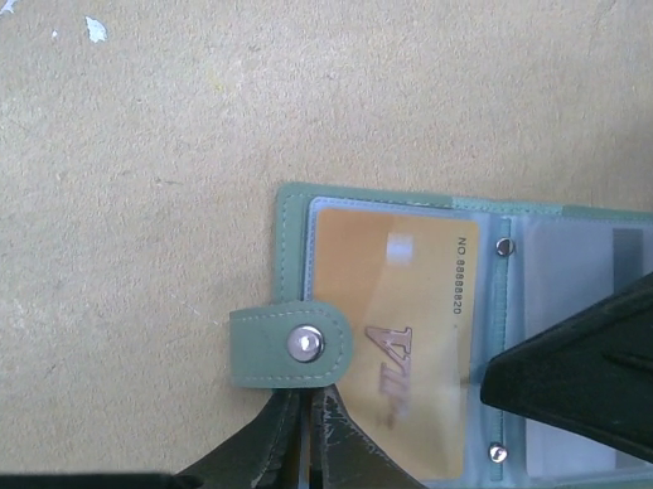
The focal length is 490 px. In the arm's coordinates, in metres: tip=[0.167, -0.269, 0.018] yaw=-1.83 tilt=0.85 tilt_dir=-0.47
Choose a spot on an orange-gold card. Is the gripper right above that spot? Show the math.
Orange-gold card: at (397, 271)
Spot straight below the gripper: (303, 384)
Error right in the image ~ 0.029 m
Error up in the image ~ 0.036 m
Image right, in the arm's axes = (cos(yaw), sin(yaw)) = (cos(-1.83), sin(-1.83)) = (-0.256, -0.967)
Image up, in the arm's axes = (-sin(yaw), cos(yaw)) = (0.967, -0.256)
Move = error right * image right + error up * image up = 0.029 * (-0.256, -0.967) + 0.036 * (0.967, -0.256) = (0.027, -0.037) m
Goal = tip + move = (0.167, -0.269) + (0.027, -0.037) = (0.194, -0.306) m
Distance to move = sqrt(0.027**2 + (-0.037)**2) = 0.046 m
Lined up (within 0.02 m)? 0.046 >= 0.02, so no
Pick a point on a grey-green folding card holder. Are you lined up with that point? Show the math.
Grey-green folding card holder: at (551, 258)
Spot straight below the gripper: (303, 384)
Error right in the image ~ 0.085 m
Error up in the image ~ 0.041 m
Image right, in the arm's axes = (cos(yaw), sin(yaw)) = (cos(-1.83), sin(-1.83)) = (-0.256, -0.967)
Image up, in the arm's axes = (-sin(yaw), cos(yaw)) = (0.967, -0.256)
Move = error right * image right + error up * image up = 0.085 * (-0.256, -0.967) + 0.041 * (0.967, -0.256) = (0.018, -0.093) m
Goal = tip + move = (0.167, -0.269) + (0.018, -0.093) = (0.185, -0.362) m
Distance to move = sqrt(0.018**2 + (-0.093)**2) = 0.095 m
Lined up (within 0.02 m)? 0.095 >= 0.02, so no
